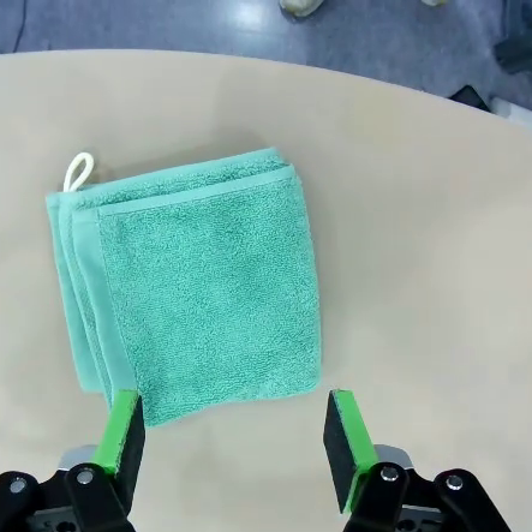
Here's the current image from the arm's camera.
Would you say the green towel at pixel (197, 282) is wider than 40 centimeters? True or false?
false

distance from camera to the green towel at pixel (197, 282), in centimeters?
29.7

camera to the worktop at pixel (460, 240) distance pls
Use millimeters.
293

